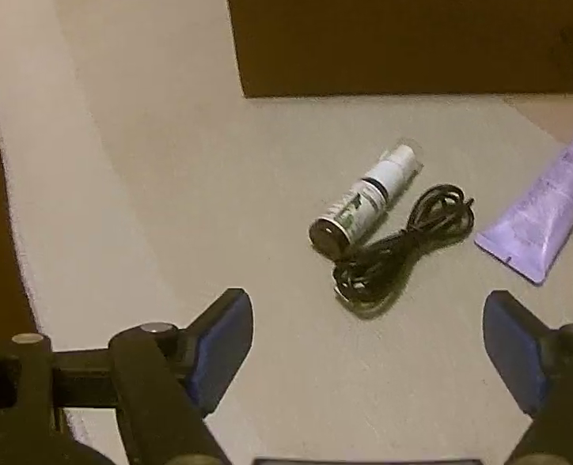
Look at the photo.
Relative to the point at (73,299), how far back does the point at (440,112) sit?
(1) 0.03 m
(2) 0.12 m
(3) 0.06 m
3
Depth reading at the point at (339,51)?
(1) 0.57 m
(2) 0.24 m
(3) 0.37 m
3
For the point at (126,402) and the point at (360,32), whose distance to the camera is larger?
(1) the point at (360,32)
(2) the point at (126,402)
1
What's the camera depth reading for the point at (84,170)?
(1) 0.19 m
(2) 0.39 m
2
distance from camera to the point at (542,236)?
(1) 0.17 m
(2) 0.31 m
2
